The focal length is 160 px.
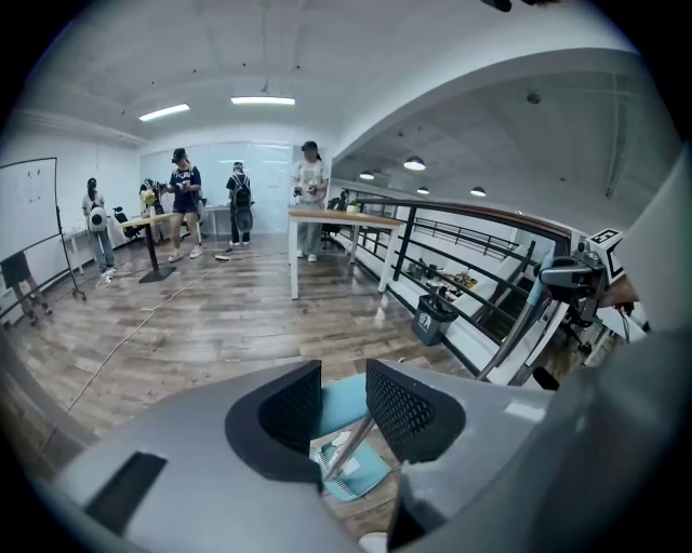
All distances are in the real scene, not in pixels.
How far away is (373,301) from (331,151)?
418.7cm

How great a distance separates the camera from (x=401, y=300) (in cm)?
158.6

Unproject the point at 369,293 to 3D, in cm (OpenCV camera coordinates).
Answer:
(26.4, 16.6, 170.9)

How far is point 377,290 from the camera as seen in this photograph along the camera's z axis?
5.885ft

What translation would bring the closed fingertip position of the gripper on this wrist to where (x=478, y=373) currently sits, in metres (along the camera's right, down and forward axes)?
(0.847, 0.558, 0.670)

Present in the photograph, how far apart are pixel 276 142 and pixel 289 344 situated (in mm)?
4608

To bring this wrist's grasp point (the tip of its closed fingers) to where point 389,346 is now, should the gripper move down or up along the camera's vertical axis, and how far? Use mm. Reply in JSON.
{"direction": "down", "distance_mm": 417}

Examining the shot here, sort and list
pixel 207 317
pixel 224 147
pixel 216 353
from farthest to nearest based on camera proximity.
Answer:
pixel 224 147
pixel 207 317
pixel 216 353

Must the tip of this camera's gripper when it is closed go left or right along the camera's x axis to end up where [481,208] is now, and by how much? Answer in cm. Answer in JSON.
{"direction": "right", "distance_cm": 93.7}

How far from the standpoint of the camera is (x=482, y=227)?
513.7 centimetres

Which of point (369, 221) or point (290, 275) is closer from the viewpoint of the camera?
point (369, 221)

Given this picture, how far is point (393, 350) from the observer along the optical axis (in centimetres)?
101.9

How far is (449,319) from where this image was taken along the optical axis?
0.974m

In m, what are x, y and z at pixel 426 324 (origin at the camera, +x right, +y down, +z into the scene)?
(0.595, 0.341, 1.088)

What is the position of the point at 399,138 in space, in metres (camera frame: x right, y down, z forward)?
(1.550, -3.905, 3.647)

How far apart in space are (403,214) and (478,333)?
8.320 meters

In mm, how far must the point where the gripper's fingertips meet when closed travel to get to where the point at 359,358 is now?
939

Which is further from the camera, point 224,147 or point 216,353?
point 224,147

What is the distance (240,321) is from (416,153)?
6.263 metres

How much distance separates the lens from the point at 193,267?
5.662 ft

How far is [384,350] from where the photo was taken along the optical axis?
39.73 inches

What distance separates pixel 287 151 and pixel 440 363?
16.198 feet

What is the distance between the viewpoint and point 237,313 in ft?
3.708

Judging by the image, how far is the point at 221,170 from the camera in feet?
9.940

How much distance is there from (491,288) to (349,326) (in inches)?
139.81

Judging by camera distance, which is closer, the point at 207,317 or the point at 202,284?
the point at 207,317

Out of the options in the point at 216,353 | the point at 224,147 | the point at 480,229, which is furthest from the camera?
the point at 480,229
